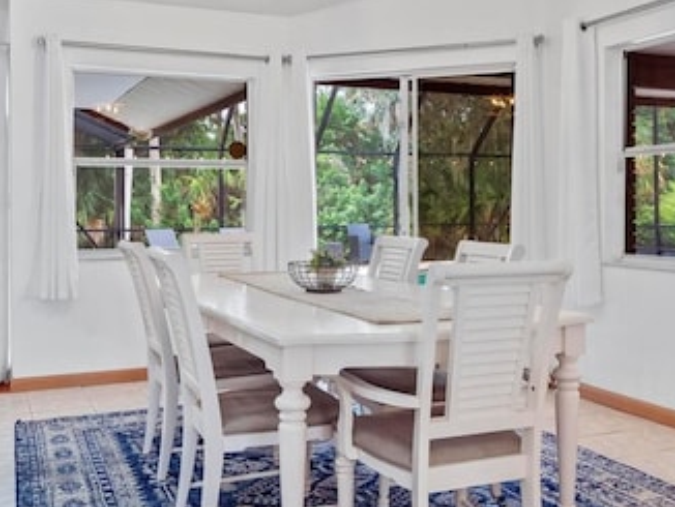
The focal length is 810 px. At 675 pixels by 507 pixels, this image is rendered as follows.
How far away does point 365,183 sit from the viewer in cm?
532

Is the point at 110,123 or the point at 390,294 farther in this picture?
the point at 110,123

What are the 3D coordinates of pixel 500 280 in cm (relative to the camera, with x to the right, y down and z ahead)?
(39, 6, 197)

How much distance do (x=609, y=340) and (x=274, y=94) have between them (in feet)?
8.33

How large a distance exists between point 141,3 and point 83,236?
1.48m

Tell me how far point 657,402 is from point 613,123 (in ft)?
4.76

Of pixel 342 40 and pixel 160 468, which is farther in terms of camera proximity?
pixel 342 40

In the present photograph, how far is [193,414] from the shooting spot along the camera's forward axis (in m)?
2.58

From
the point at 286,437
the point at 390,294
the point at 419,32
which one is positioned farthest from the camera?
the point at 419,32

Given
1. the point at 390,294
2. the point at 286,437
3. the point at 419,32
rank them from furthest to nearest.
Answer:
1. the point at 419,32
2. the point at 390,294
3. the point at 286,437

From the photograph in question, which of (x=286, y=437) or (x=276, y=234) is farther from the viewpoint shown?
(x=276, y=234)

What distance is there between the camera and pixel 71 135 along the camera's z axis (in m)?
4.75

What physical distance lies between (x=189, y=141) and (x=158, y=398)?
219 cm

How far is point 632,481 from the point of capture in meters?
3.10

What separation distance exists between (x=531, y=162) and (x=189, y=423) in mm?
2772

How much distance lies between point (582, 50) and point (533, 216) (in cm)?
96

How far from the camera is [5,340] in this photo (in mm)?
4893

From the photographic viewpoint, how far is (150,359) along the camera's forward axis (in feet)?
11.4

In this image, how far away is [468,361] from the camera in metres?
2.04

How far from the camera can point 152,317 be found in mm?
3098

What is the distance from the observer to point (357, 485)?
9.98ft

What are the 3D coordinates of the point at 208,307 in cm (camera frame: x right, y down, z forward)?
(-42, 17, 265)

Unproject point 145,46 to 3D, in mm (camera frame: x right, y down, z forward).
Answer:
(-1169, -1267, 4928)
